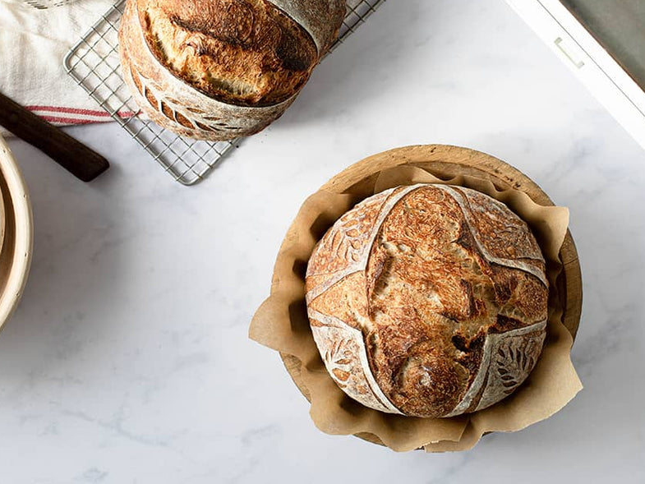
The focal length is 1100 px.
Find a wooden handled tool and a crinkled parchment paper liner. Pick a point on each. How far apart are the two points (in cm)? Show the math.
Wooden handled tool: pixel (29, 127), depth ≈ 97.8 cm
Crinkled parchment paper liner: pixel (306, 356), depth ≈ 89.9 cm
Gap in the image plane ≈ 31.8 cm
Depth gap = 97.8 - 89.9 = 7.9 cm
Total distance = √(gap in the image plane² + depth gap²) = √(31.8² + 7.9²) = 32.8 cm
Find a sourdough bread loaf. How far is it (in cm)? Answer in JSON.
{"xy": [230, 15], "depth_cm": 87.2}
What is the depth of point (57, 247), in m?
1.018
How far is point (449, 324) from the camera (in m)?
0.822
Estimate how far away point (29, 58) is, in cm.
98.2
